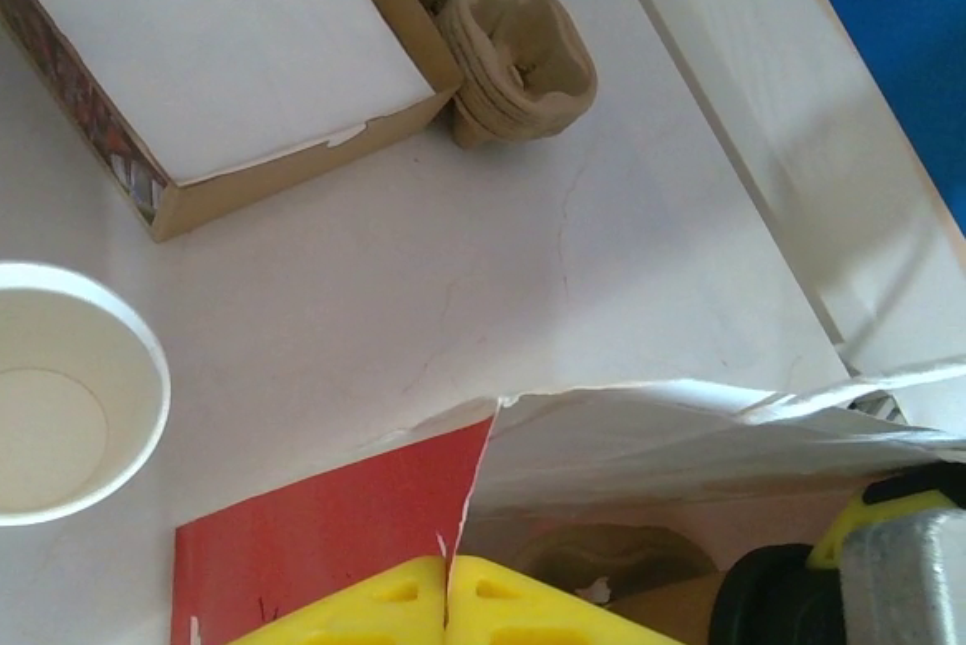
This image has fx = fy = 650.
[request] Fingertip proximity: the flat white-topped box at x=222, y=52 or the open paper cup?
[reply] open paper cup
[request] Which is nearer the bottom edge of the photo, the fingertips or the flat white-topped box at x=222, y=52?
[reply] the fingertips
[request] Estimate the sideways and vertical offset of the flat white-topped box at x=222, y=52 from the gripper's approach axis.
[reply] left by 12.3 cm, then up by 6.5 cm
